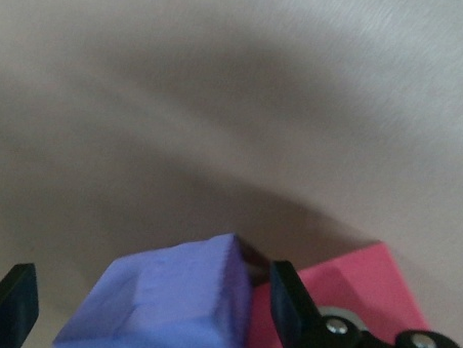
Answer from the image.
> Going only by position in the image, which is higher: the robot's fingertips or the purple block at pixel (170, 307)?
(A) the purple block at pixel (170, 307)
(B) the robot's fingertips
B
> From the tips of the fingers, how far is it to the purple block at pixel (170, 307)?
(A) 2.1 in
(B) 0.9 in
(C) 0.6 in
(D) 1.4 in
D
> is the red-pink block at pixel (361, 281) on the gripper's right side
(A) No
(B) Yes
B
